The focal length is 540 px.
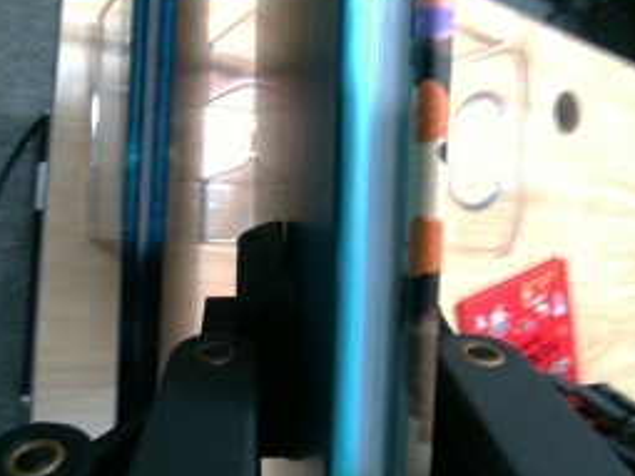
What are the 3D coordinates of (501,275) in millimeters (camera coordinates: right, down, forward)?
(191, 40, 591)

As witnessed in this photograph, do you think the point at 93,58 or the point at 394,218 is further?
the point at 93,58

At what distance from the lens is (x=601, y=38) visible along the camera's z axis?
1720mm

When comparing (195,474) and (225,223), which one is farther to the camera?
(225,223)

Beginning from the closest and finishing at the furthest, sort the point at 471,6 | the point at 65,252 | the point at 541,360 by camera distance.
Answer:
the point at 65,252
the point at 471,6
the point at 541,360

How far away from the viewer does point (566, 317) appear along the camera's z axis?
65.2cm

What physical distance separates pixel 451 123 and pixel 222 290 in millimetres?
207

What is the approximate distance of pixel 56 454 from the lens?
56 millimetres

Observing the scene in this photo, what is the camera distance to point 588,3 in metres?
1.798

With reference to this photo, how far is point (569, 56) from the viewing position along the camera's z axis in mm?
656

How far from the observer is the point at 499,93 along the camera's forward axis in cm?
37.8

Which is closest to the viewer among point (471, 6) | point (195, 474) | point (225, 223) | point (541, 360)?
point (195, 474)

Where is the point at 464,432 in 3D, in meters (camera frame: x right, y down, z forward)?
(0.018, 0.024, 0.067)

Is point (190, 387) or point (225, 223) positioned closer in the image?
point (190, 387)

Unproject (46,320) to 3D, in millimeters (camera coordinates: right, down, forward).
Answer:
(-173, 52, 326)

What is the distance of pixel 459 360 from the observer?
75 millimetres

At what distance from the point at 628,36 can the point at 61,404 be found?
1798mm

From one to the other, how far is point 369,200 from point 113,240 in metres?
0.310

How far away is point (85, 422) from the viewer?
341 mm

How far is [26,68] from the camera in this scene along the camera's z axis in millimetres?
881

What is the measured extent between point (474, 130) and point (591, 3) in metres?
1.696

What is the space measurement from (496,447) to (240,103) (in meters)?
0.378

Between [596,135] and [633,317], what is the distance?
0.249 metres
